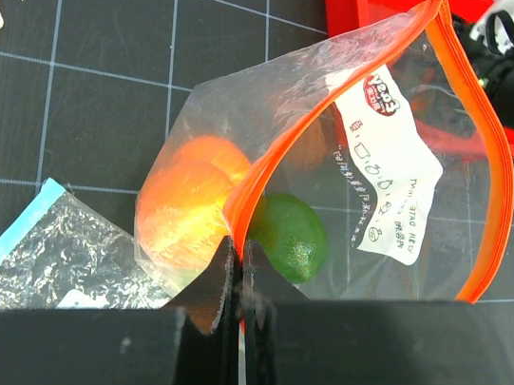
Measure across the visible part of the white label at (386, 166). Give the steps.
Real size ≈ 3.9 cm
Edge pixels: (360, 170), (436, 159)
Size in pixels = √((436 − 360)² + (170 − 159)²) = 77 px
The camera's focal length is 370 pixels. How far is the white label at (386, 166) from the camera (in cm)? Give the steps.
Distance = focal length × real size ÷ size in pixels = 370 × 3.9 ÷ 77 = 18.7 cm
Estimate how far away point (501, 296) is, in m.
0.52
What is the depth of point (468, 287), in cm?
18.4
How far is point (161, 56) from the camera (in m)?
0.36
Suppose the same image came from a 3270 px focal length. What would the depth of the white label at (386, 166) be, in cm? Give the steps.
Distance = focal length × real size ÷ size in pixels = 3270 × 3.9 ÷ 77 = 165.6 cm
